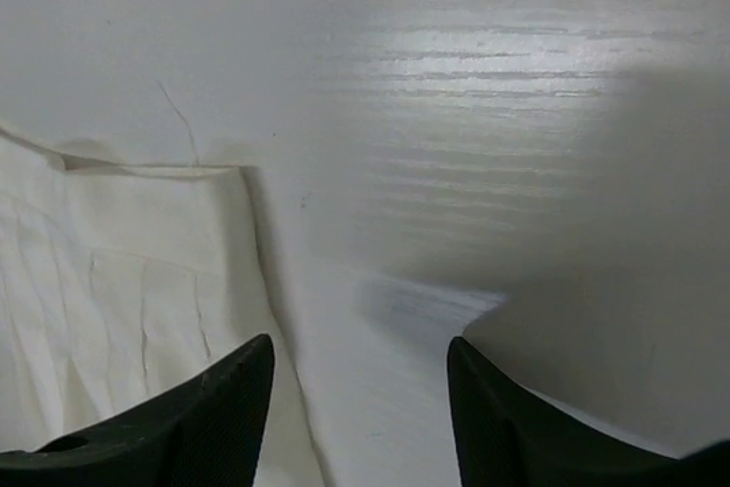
[INFO] the fabric at (90, 288) depth from viewpoint: 272 mm.
[INFO] L/R offset to the fabric at (90, 288): Left 142 mm.
